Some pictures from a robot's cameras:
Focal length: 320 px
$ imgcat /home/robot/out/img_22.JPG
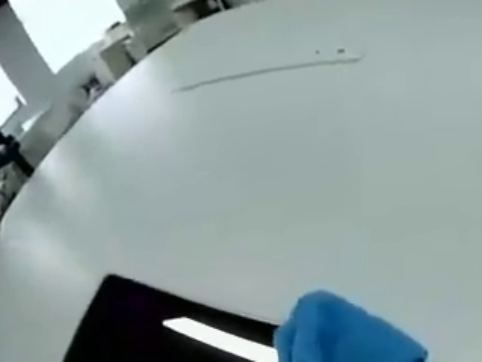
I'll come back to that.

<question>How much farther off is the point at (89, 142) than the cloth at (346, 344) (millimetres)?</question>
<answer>462 millimetres</answer>
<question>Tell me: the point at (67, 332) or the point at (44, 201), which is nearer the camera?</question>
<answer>The point at (67, 332)</answer>
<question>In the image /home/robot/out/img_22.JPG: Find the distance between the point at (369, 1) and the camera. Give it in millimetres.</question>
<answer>524 millimetres</answer>
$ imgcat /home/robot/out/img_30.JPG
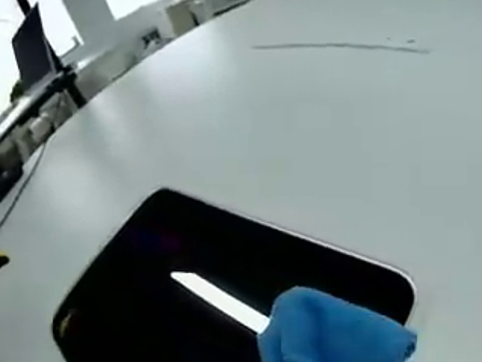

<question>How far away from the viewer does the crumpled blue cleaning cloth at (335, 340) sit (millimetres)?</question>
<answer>103 millimetres</answer>
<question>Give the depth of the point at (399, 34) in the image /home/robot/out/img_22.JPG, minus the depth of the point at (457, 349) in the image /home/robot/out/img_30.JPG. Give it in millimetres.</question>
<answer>253 millimetres</answer>
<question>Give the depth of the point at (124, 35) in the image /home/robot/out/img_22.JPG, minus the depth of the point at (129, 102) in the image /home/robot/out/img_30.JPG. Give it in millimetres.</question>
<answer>3216 millimetres</answer>
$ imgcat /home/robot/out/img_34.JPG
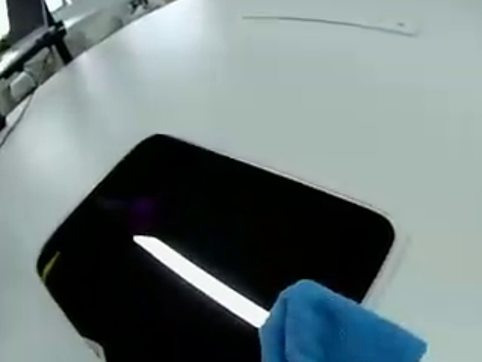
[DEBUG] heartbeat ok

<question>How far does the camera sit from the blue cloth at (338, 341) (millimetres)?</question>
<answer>103 millimetres</answer>
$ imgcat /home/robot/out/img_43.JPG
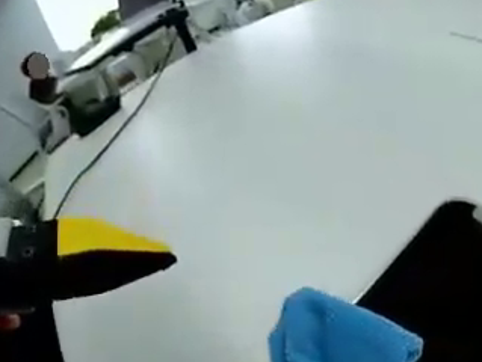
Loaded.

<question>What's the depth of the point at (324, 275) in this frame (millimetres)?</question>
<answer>161 millimetres</answer>
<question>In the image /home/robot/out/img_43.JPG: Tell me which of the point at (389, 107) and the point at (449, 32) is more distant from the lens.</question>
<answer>The point at (449, 32)</answer>
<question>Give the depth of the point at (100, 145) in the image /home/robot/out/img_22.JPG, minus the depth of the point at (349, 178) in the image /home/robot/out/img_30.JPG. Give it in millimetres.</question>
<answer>303 millimetres</answer>
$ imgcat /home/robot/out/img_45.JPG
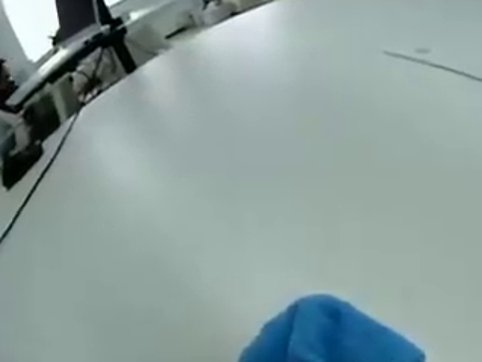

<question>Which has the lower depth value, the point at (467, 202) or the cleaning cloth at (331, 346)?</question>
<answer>The cleaning cloth at (331, 346)</answer>
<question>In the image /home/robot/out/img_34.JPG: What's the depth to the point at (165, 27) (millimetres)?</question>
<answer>612 millimetres</answer>
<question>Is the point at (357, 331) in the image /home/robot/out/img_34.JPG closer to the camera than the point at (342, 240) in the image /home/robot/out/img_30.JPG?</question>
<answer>Yes</answer>
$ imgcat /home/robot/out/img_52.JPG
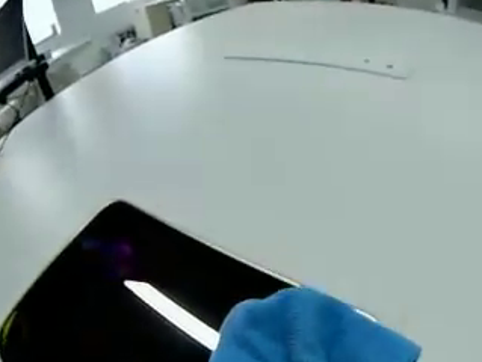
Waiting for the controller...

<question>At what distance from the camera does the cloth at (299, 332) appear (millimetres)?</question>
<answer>112 millimetres</answer>
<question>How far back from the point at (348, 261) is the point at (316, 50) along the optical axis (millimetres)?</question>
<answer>295 millimetres</answer>
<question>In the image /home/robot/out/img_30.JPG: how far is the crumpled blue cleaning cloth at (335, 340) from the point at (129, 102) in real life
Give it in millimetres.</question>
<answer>566 millimetres</answer>
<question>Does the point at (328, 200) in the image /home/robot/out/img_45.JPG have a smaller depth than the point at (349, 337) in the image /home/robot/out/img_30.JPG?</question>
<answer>No</answer>
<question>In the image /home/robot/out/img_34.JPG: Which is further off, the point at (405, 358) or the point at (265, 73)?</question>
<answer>The point at (265, 73)</answer>
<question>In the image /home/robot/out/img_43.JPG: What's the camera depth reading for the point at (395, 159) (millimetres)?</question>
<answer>205 millimetres</answer>
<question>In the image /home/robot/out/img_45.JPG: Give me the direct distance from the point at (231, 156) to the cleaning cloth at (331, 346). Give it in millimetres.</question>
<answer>182 millimetres</answer>
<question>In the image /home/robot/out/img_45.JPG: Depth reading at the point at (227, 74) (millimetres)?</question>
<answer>405 millimetres</answer>
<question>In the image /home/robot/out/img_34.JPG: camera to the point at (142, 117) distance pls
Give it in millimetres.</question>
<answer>333 millimetres</answer>
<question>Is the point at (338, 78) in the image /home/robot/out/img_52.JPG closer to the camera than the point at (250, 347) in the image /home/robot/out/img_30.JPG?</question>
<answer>No</answer>
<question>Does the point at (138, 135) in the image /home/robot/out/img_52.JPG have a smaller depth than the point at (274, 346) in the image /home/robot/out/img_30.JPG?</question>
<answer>No</answer>
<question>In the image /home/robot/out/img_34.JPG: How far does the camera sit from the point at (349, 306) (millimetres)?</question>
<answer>110 millimetres</answer>
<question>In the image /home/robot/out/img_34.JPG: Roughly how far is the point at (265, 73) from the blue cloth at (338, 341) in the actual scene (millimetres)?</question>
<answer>287 millimetres</answer>
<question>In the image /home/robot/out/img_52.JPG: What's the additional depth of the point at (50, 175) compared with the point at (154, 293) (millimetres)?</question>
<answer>171 millimetres</answer>
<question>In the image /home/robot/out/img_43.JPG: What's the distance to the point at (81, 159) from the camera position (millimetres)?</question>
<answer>457 millimetres</answer>
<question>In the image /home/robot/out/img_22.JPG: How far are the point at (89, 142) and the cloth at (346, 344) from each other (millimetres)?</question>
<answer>586 millimetres</answer>
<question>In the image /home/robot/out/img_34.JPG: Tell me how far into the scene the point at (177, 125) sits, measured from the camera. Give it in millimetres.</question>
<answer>296 millimetres</answer>
